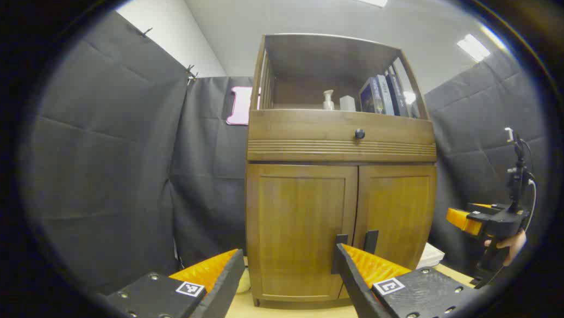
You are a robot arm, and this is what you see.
**Question:** farther from camera: point column 215, row 285 or point column 233, row 264?
1: point column 215, row 285
2: point column 233, row 264
**Answer:** 2

**Question:** Which is nearer to us in this shot, point column 363, row 267 or point column 402, row 247?
1: point column 402, row 247
2: point column 363, row 267
**Answer:** 2

